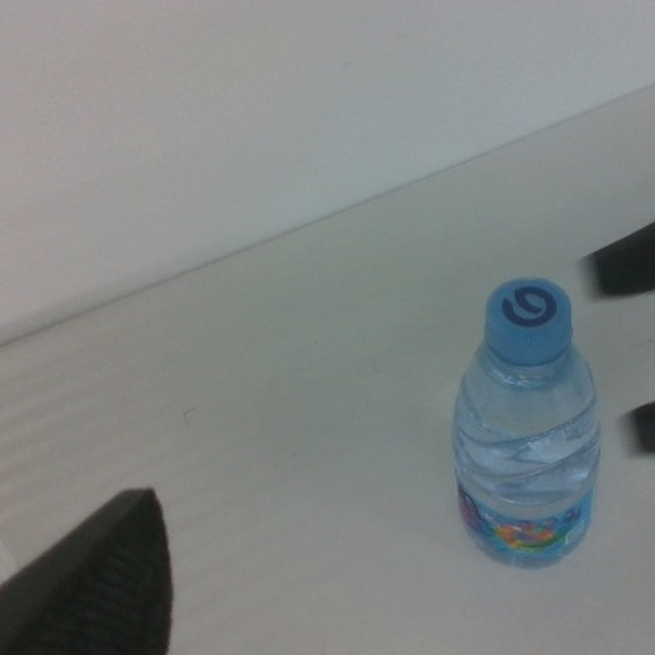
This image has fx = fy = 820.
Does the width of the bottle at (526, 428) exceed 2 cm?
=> yes
